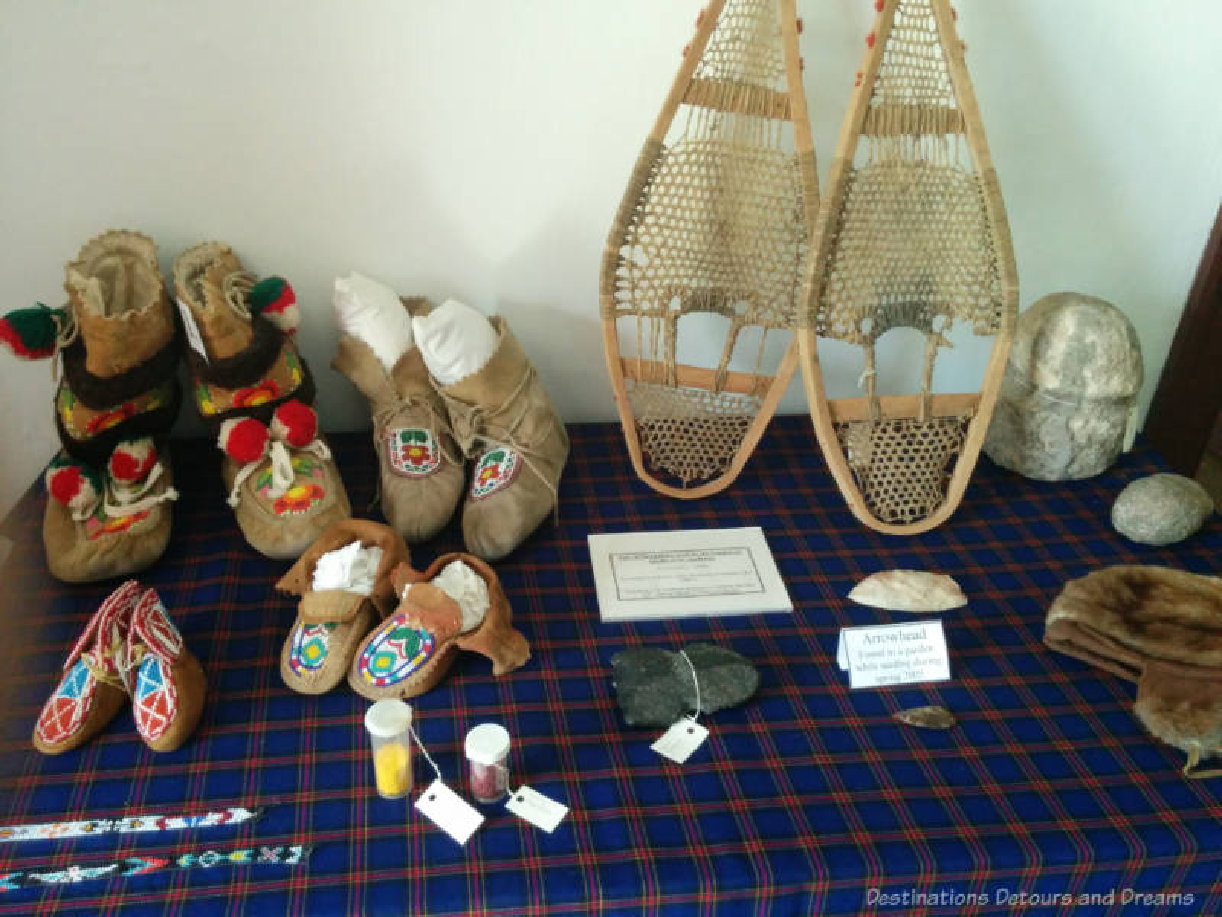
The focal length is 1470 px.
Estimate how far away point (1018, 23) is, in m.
1.399
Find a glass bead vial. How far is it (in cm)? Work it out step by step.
Position in the image: (390, 746)
Endpoints: (387, 700), (394, 798)
Apparent size = sqrt((394 - 387)^2 + (798 - 700)^2) = 98 px
Real size: about 7.3 cm
Distance from the camera = focal length * real size / apparent size = 1470 * 7.3 / 98 = 109.5 cm
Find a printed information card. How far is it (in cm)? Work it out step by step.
Position in the image: (686, 573)
Endpoints: (594, 573), (779, 575)
Apparent size = sqrt((779 - 594)^2 + (575 - 573)^2) = 185 px
Real size: about 16.8 cm
Distance from the camera = focal length * real size / apparent size = 1470 * 16.8 / 185 = 133.5 cm
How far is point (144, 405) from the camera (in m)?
1.337
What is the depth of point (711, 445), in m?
1.463
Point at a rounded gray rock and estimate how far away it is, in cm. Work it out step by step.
Position in the image: (1066, 390)
Endpoints: (1037, 479), (1095, 298)
Apparent size = sqrt((1095 - 1037)^2 + (479 - 298)^2) = 190 px
Real size: about 18.6 cm
Distance from the camera = focal length * real size / apparent size = 1470 * 18.6 / 190 = 143.9 cm
